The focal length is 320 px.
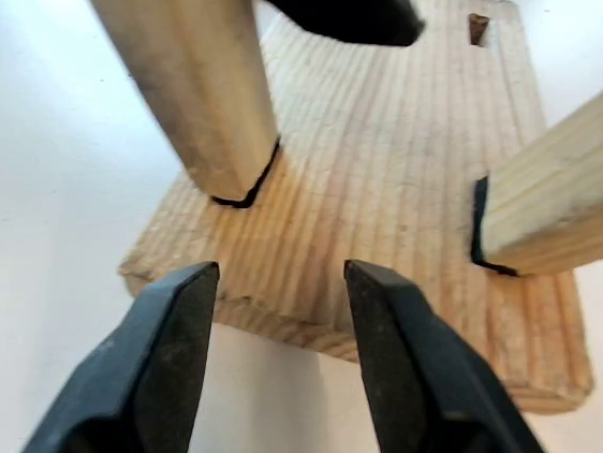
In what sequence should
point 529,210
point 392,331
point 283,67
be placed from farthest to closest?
point 283,67 → point 529,210 → point 392,331

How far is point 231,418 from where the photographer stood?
9.4cm

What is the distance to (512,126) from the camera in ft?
0.50

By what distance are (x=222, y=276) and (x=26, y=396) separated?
0.07 m

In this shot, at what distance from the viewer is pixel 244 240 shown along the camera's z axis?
0.12 m

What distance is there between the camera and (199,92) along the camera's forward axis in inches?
3.32

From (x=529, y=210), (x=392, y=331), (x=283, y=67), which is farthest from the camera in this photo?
(x=283, y=67)

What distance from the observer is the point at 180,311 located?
70mm

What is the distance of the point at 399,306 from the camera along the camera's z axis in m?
0.07

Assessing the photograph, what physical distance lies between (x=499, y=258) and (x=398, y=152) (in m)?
0.06

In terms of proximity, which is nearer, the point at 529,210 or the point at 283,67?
the point at 529,210

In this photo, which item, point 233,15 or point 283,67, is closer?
point 233,15

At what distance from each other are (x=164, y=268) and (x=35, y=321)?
0.05 metres

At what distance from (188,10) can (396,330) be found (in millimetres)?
79

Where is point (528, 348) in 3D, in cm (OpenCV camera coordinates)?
(6.7, 3.6, 9.5)

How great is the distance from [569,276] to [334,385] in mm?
87

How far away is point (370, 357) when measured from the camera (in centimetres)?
7.7

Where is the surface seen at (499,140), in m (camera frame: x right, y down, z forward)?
(0.085, -0.037, 0.145)

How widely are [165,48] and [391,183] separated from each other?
0.09 metres

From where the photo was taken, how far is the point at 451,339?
0.201 feet

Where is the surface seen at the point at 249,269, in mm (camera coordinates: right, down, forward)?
(-18, 15, 109)

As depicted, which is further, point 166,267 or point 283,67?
point 283,67

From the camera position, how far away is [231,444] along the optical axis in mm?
90
